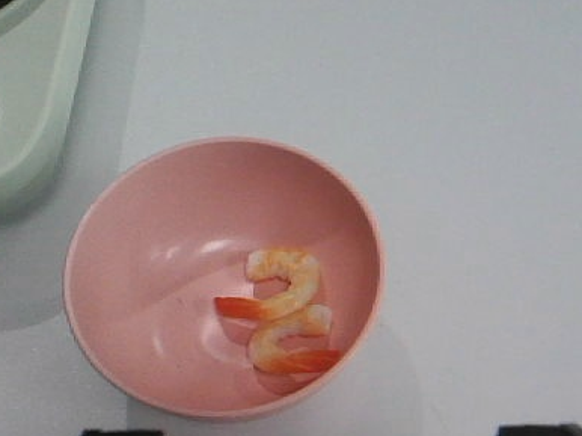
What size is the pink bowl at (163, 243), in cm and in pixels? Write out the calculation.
Real size ≈ 13.4 cm
Edge pixels: (64, 277), (382, 277)
Size in the image = 382 - 64 = 318 px
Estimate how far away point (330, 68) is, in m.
0.448
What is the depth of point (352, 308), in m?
0.337
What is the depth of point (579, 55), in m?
0.453
